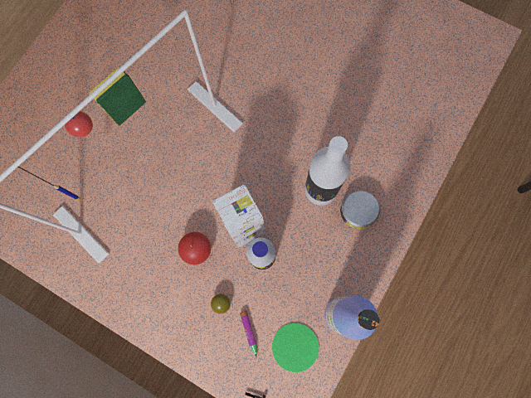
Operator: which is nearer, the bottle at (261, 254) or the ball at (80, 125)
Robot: the ball
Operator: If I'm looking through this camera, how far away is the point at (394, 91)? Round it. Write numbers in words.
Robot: one hundred ten centimetres
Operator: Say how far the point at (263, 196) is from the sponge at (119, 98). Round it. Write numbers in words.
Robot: forty centimetres
